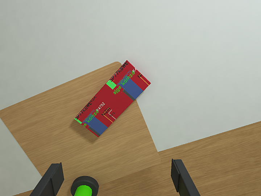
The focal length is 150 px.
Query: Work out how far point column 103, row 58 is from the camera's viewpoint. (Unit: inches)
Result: 16.1 in.
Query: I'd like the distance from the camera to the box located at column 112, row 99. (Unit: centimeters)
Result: 41.7 cm.
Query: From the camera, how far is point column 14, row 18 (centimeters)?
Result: 37.5 cm.
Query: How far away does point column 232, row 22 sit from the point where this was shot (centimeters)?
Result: 39.6 cm.
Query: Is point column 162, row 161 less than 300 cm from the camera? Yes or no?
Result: Yes.
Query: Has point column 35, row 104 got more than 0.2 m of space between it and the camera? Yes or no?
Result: Yes.
